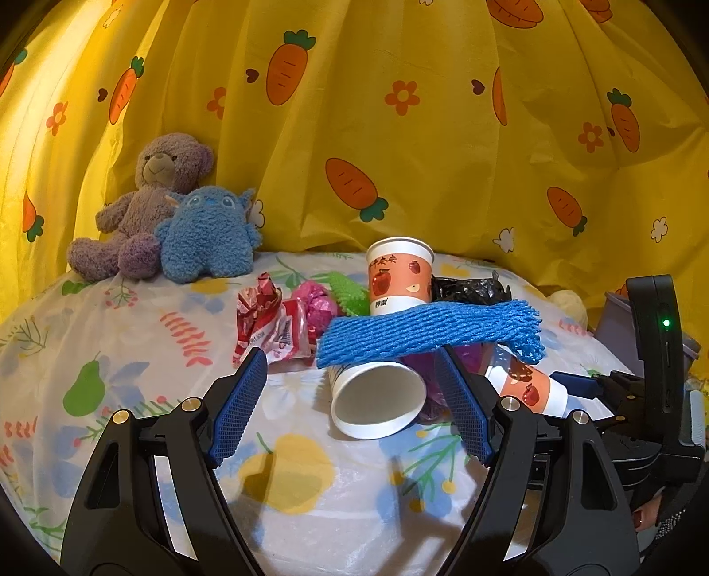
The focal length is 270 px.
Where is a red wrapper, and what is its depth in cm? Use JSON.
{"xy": [271, 322], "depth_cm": 23.2}
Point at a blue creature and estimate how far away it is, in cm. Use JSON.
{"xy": [208, 236], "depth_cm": 39.6}
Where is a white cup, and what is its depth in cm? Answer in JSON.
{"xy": [377, 398], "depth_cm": 17.1}
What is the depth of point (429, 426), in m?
0.18
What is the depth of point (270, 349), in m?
0.23
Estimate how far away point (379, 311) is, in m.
0.24
